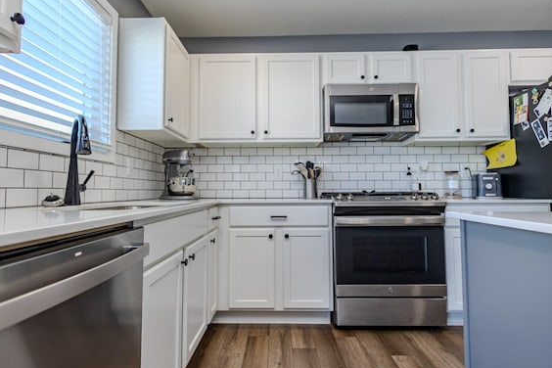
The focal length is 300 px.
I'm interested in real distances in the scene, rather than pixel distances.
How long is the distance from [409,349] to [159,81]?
91.7 inches

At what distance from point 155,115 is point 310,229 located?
1.34 m

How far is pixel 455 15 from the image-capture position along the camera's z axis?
2497 millimetres

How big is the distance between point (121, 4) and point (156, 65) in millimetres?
519

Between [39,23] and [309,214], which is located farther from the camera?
[309,214]

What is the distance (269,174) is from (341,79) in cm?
104

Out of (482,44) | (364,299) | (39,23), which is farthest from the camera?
(482,44)

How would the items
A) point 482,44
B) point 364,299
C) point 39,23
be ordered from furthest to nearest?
point 482,44 > point 364,299 > point 39,23

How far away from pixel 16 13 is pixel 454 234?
2.64m

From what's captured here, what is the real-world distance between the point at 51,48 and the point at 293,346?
208 cm

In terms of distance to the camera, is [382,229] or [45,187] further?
[382,229]

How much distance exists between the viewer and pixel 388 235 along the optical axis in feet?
7.20

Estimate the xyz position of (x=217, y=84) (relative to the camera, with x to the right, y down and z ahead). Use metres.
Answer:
(-0.50, -0.85, 2.55)

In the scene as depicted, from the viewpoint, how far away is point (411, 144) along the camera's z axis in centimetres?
273

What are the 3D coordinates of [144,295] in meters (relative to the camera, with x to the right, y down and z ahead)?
(-0.46, 0.39, 1.07)

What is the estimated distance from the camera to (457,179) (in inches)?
109

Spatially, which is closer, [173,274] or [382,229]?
[173,274]

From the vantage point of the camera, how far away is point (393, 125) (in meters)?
2.44

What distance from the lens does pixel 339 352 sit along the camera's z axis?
73.6 inches

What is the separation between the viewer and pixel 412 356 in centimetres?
183

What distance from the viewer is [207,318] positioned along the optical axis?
198cm

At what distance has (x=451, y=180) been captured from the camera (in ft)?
8.98

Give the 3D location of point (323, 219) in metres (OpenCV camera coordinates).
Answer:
(0.35, 0.26, 2.26)
